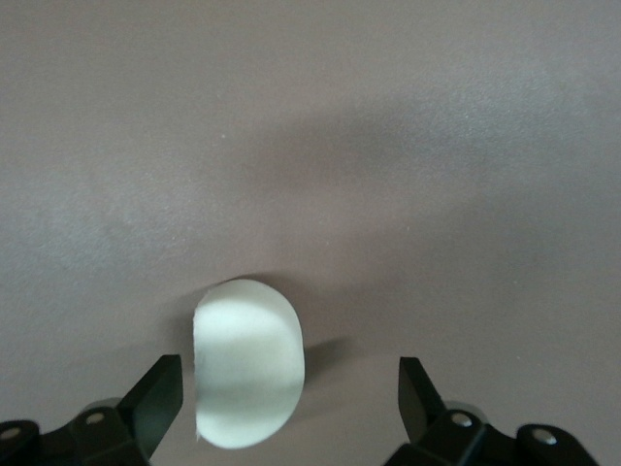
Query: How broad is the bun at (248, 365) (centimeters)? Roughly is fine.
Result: 4 cm
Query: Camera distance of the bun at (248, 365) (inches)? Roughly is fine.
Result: 6 in
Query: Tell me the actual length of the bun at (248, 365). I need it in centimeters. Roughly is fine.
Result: 7 cm
